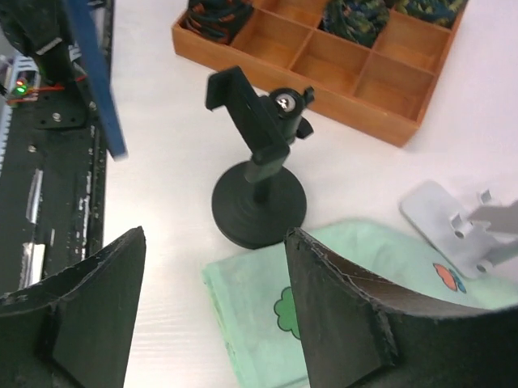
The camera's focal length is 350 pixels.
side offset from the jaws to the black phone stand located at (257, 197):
4.5 cm right
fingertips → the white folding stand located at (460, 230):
32.3 cm
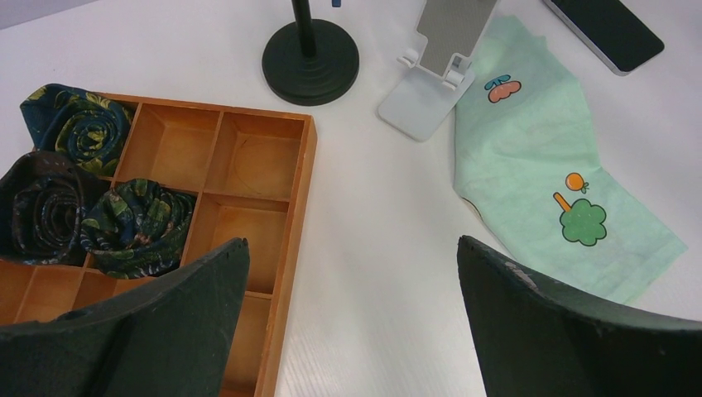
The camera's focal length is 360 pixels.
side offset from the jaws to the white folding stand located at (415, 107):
6.9 cm right
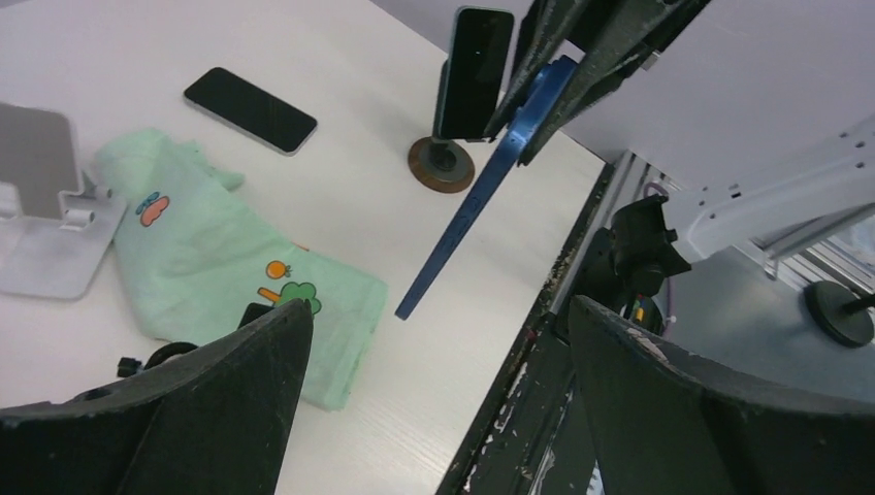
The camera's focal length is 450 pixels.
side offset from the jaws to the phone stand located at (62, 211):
31.3 cm left
